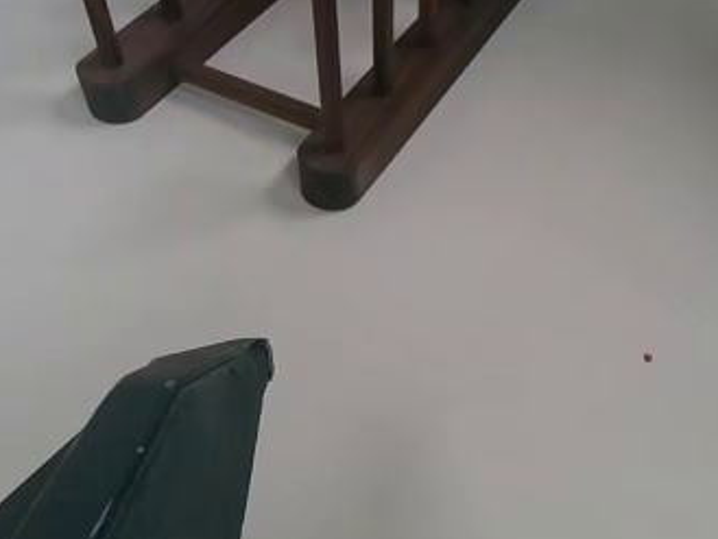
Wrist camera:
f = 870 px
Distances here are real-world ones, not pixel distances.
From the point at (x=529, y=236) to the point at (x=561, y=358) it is 52 mm.
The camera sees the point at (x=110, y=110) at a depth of 329 mm.
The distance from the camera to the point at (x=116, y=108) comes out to 328 mm.
